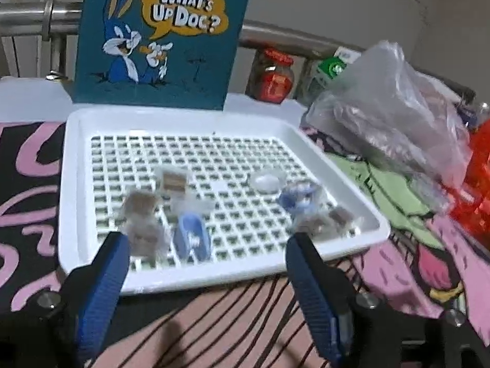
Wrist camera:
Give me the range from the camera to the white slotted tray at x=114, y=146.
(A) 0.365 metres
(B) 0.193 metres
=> (A)
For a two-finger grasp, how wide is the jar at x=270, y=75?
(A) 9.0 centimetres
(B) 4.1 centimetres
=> (A)
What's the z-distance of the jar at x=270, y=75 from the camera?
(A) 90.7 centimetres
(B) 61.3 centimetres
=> (B)
